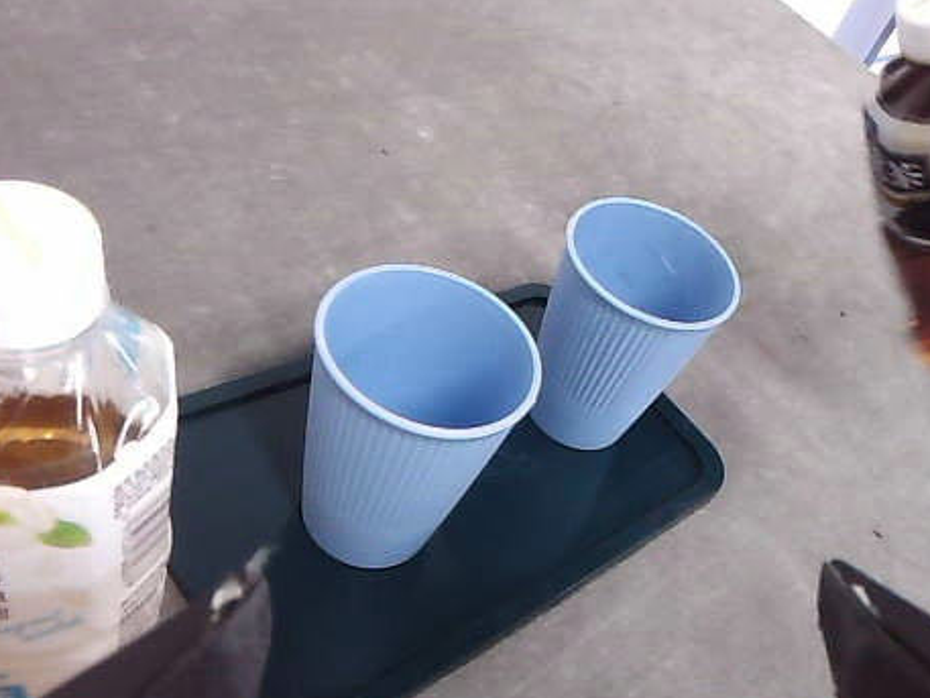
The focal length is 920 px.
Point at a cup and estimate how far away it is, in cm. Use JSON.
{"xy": [646, 287], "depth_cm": 46.3}
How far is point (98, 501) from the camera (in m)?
0.197
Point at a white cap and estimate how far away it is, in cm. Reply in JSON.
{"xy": [13, 267], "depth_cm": 16.8}
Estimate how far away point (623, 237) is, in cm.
44.9
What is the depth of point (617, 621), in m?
0.417
